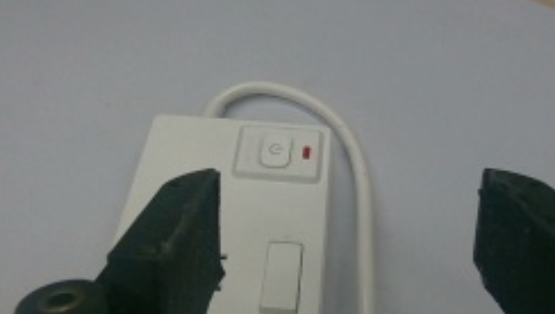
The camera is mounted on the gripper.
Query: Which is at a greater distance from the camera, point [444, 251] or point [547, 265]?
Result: point [444, 251]
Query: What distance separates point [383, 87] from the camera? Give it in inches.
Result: 10.9
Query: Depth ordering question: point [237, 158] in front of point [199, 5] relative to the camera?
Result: yes
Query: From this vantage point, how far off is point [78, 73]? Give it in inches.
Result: 11.5
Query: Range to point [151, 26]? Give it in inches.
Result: 12.4
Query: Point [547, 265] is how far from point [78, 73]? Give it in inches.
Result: 10.9
